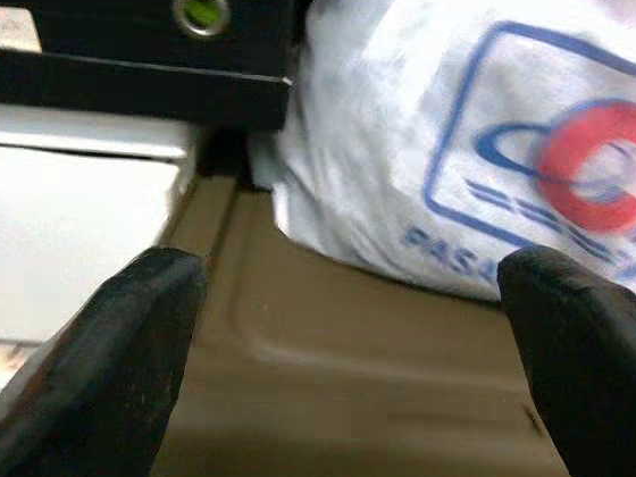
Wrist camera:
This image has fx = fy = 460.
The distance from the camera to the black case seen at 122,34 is 23.5 cm.
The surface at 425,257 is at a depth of 27.3 cm.
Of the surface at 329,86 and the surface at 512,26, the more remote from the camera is the surface at 329,86.
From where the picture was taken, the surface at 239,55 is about 24.5 cm away.
